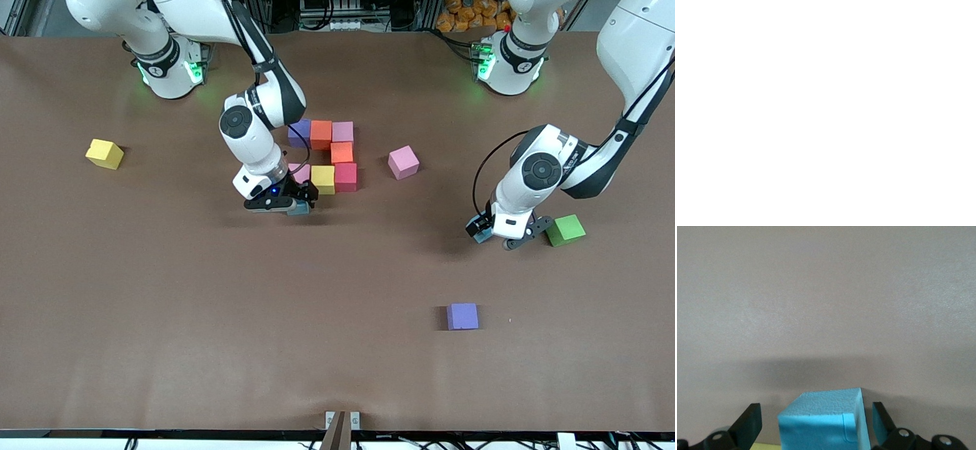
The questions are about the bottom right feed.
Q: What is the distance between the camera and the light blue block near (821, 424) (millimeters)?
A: roughly 126 mm
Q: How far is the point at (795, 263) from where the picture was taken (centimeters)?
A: roughly 19.4 cm
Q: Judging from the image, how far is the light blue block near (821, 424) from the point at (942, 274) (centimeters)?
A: roughly 15.6 cm
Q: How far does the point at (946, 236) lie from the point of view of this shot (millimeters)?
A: roughly 158 mm
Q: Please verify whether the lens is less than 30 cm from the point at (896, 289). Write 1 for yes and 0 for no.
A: 1
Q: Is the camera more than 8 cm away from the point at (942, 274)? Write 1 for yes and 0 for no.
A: 1
